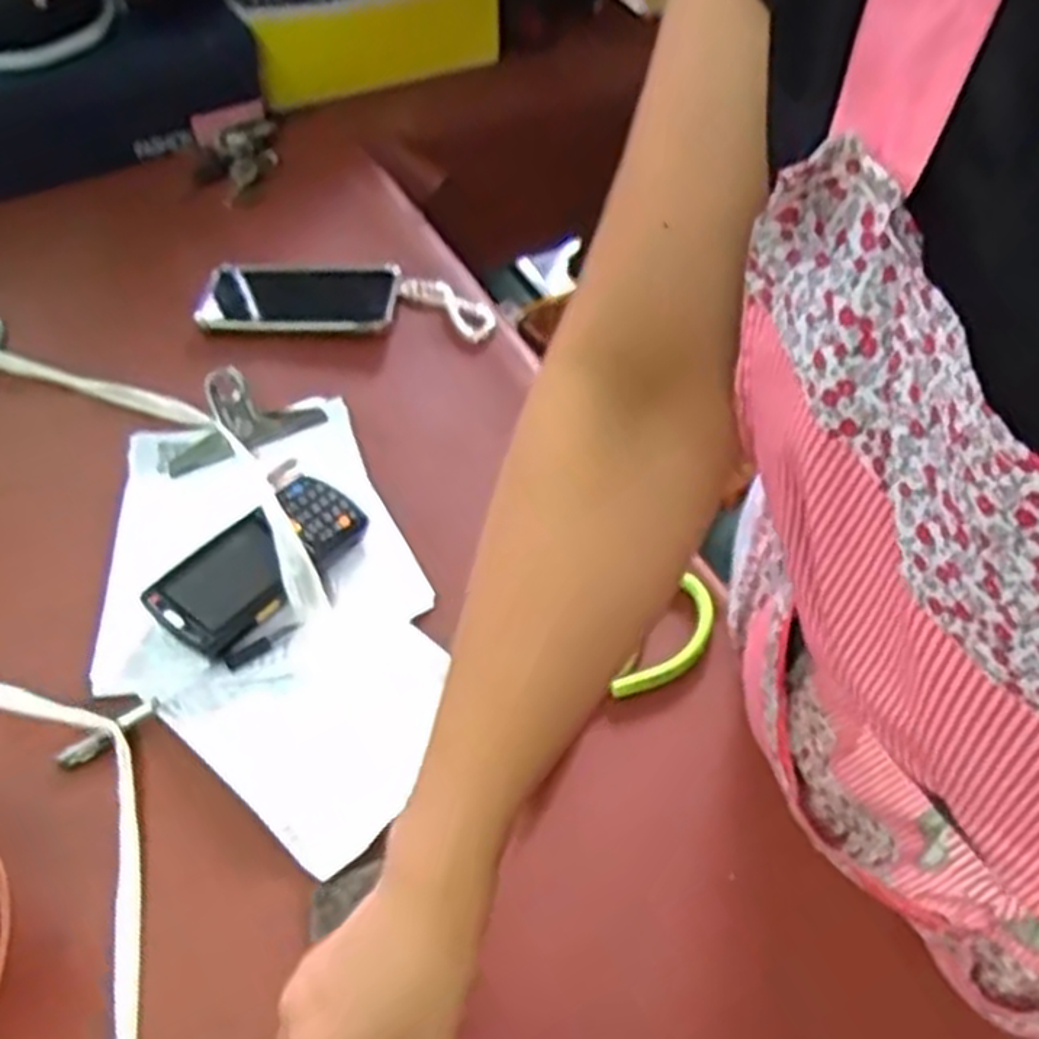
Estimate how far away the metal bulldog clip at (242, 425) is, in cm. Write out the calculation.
Edges: (166, 466), (324, 411)
Actual span ≈ 12.4 cm
Span in pixels = √((324 - 166)² + (466 - 411)²) = 167 px
Focal length ≈ 1060 px
Depth = focal length · actual span / span in pixels = 1060 · 12.4 / 167 = 78.7 cm
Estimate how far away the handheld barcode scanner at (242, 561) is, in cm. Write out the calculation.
Edges: (178, 640), (351, 500)
Actual span ≈ 14.6 cm
Span in pixels = √((351 - 178)² + (640 - 500)²) = 223 px
Depth = focal length · actual span / span in pixels = 1060 · 14.6 / 223 = 69.4 cm
